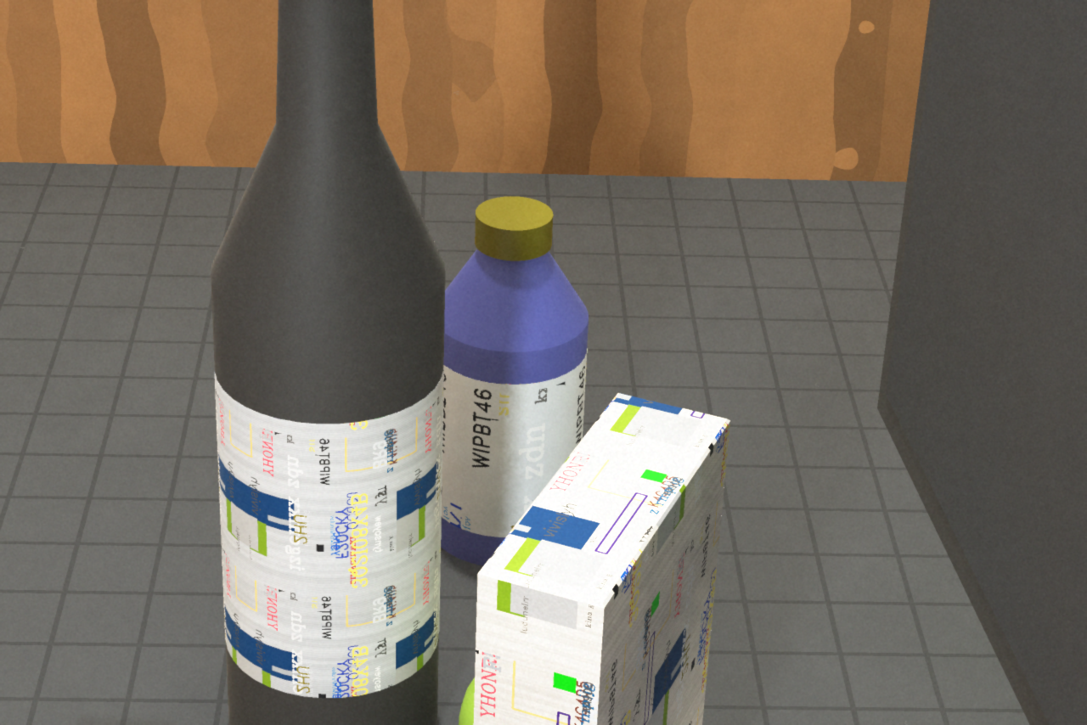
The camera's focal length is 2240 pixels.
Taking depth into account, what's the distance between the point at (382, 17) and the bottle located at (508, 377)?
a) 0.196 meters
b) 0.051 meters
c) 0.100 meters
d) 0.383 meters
d
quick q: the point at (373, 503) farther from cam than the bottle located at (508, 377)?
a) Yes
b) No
b
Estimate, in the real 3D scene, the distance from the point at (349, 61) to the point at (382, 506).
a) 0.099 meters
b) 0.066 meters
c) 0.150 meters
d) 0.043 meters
c
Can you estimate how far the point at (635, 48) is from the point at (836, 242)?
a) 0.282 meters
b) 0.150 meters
b
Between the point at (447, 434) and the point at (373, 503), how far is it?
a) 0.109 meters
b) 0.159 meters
b
